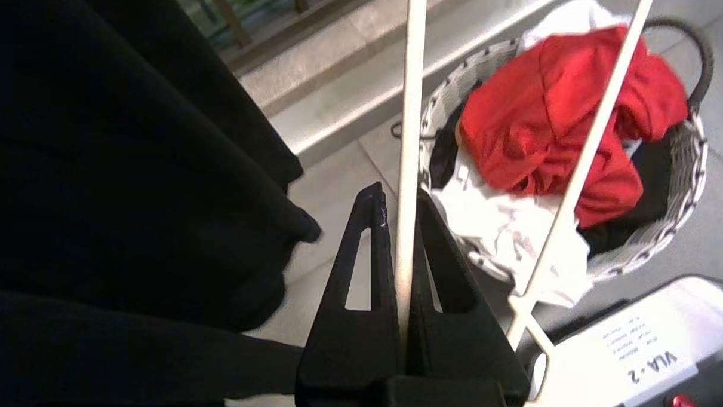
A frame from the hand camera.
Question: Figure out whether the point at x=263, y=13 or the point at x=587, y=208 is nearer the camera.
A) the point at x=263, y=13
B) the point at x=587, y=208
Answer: B

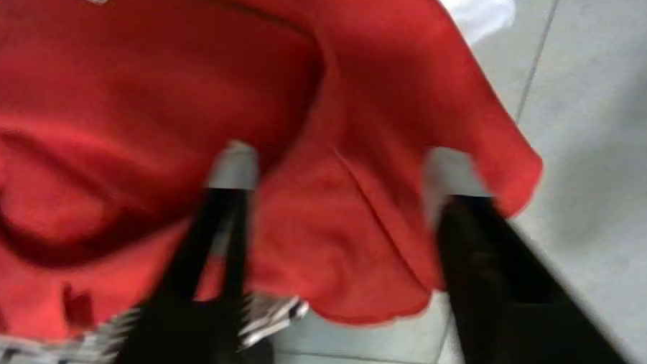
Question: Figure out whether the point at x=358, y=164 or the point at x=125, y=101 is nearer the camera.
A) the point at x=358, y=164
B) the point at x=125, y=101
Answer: B

